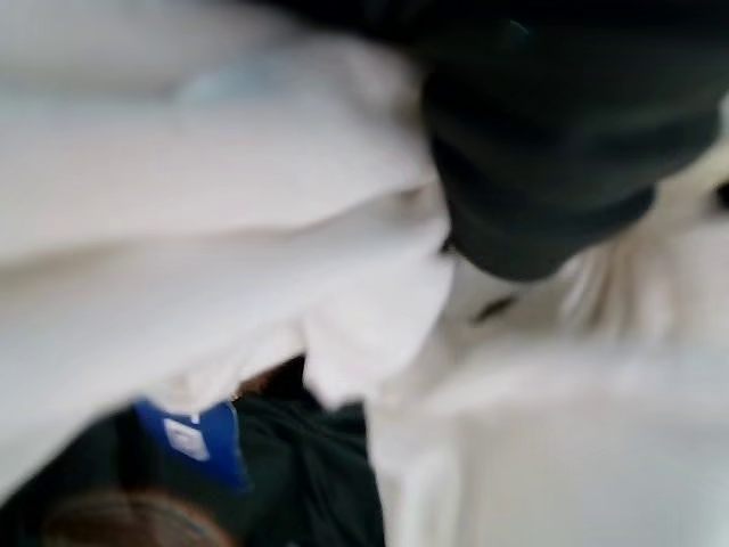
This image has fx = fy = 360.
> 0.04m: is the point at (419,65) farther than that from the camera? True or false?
True
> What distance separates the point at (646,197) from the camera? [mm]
85mm
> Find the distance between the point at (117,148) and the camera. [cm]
5.1cm
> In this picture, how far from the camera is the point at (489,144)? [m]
0.065m
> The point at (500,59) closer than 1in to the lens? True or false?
False
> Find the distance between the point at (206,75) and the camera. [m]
0.052m
